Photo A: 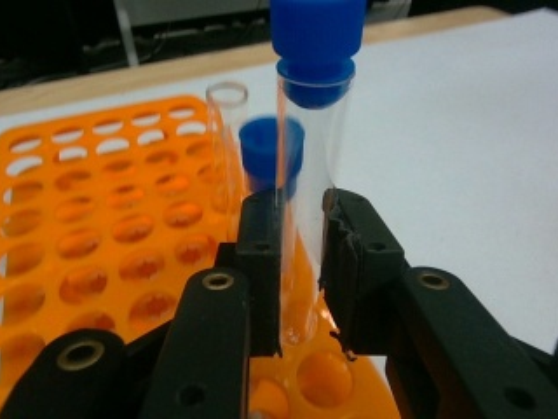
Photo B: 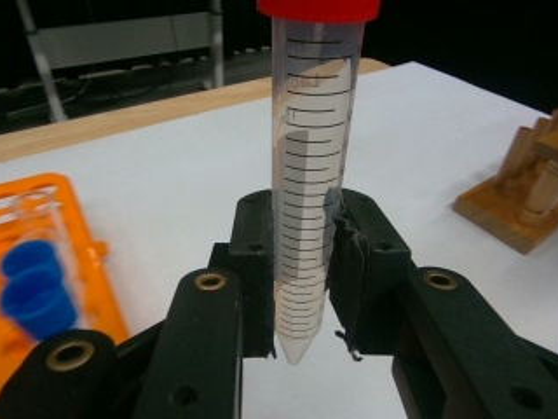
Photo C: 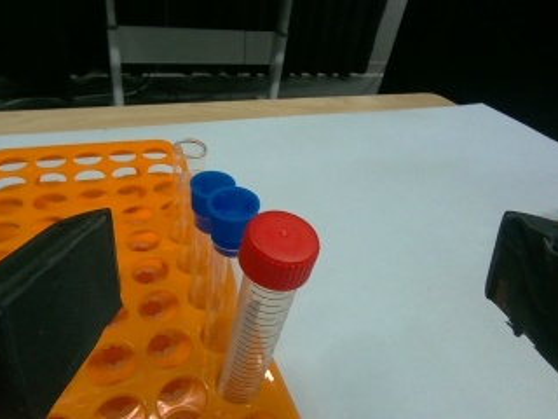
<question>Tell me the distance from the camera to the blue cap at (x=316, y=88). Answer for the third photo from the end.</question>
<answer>6.1 centimeters.</answer>
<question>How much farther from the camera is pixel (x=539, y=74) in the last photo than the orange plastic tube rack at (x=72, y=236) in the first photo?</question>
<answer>88.0 centimeters.</answer>
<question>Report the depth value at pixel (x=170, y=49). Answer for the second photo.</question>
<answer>170.5 centimeters.</answer>
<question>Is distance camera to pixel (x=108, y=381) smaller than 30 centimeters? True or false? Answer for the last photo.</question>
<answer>True.</answer>
